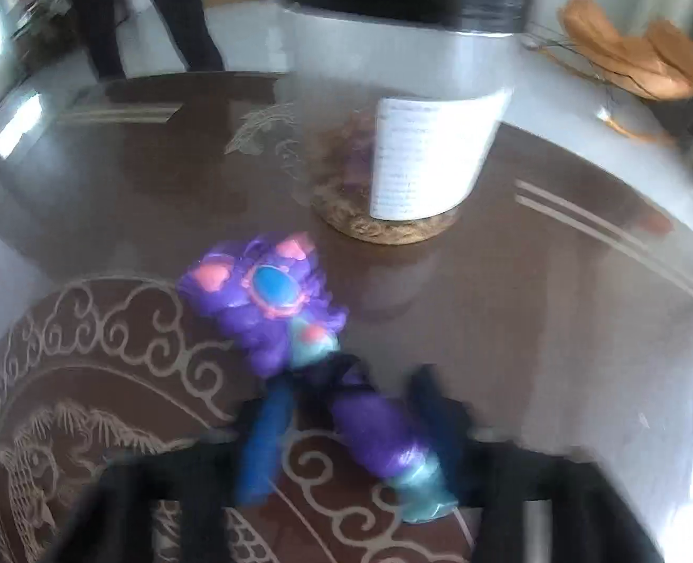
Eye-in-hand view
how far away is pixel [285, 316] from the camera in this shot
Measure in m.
0.12
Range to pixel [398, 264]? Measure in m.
0.16
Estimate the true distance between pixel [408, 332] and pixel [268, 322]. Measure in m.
0.06
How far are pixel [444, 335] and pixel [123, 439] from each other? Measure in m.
0.17
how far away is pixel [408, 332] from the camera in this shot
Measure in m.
0.14
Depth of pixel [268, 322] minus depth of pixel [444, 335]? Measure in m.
-0.03
